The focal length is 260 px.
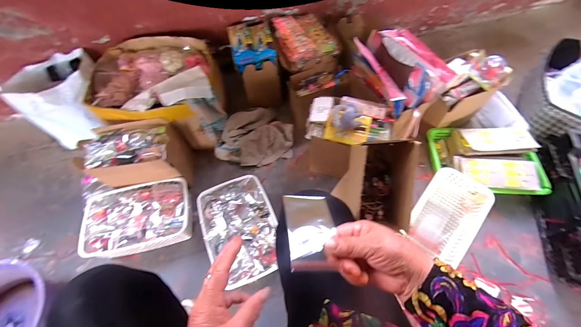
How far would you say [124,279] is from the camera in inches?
14.78

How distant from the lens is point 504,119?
0.937m

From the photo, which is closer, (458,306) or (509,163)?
(458,306)

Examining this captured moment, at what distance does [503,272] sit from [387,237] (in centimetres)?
71.1

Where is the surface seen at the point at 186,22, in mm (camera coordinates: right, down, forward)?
(-381, -519, 951)

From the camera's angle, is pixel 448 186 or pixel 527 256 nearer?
pixel 448 186

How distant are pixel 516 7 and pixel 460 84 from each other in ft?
3.416

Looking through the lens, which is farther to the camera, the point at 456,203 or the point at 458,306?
the point at 456,203

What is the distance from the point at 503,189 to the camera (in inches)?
30.94

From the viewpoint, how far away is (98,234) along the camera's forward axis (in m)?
0.731

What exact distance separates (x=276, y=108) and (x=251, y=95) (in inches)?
4.73

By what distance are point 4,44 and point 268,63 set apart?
0.843m

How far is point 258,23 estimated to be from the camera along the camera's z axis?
3.330 feet

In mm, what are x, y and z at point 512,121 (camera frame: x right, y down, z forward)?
(785, -149, 914)

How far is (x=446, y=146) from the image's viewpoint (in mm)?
910

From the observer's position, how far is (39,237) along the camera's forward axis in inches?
33.19

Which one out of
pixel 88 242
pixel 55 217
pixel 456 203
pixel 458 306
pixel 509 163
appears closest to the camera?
pixel 458 306

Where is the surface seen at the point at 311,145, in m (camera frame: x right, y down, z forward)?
(0.075, -0.062, 0.898)

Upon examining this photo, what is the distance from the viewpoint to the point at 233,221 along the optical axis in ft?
2.392

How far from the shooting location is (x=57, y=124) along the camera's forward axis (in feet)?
2.951

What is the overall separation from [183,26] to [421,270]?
1.065 m

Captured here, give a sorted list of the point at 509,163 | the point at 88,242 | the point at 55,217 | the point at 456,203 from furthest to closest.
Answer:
the point at 55,217 > the point at 509,163 > the point at 88,242 > the point at 456,203

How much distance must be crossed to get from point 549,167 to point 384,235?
901mm
